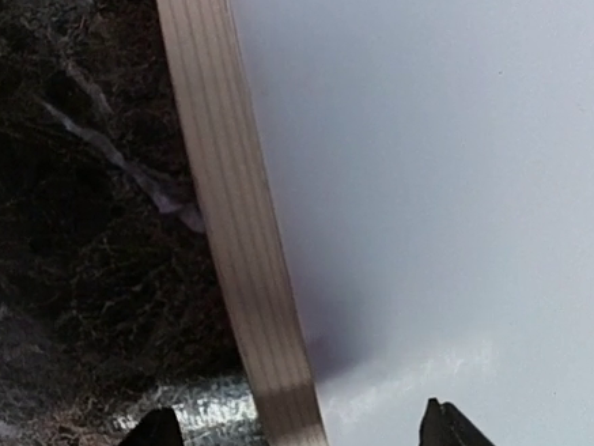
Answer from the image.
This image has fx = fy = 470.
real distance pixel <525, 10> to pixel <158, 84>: 11.3 centimetres
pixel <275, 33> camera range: 10.8 centimetres
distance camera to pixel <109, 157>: 10.4 centimetres
